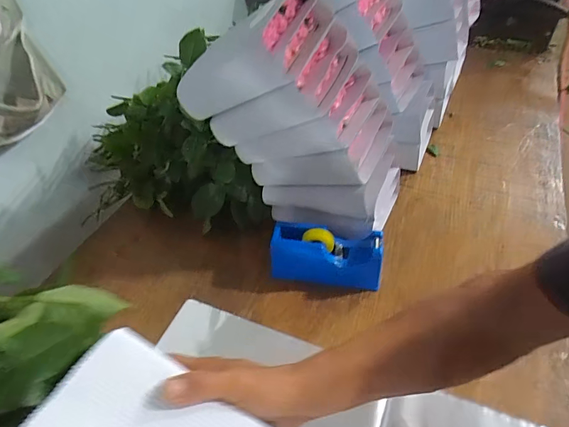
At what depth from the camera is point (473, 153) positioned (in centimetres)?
92.2

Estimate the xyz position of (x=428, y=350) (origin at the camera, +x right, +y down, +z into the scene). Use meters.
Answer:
(0.131, 0.126, 0.356)

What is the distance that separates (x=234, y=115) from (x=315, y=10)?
0.203 meters

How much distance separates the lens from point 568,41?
2.130m

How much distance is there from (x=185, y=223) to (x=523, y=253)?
2.136 feet

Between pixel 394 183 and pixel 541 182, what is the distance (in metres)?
0.336

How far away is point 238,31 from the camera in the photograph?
1.787ft

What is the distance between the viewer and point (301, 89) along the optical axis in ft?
1.934

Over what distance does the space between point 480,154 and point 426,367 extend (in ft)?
2.328

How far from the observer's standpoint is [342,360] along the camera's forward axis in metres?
0.350

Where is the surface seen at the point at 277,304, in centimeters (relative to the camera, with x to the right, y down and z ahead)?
(-1.3, 16.0, 68.7)

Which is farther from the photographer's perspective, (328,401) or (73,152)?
(73,152)

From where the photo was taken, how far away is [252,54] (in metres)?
0.531

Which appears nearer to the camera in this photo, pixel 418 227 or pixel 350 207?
pixel 350 207

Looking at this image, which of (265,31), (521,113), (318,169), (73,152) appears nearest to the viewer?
(265,31)

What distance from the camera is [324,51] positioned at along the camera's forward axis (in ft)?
2.037

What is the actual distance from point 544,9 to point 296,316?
3.675 ft

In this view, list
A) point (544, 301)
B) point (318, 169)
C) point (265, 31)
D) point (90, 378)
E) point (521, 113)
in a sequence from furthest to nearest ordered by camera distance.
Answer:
point (521, 113) → point (318, 169) → point (265, 31) → point (544, 301) → point (90, 378)

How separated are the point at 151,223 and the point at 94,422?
579 millimetres

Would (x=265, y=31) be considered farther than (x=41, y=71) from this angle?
No

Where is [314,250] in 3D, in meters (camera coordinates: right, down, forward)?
(0.051, 0.063, 0.670)

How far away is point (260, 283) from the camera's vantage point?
71.5 cm

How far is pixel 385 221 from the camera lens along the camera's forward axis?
782mm
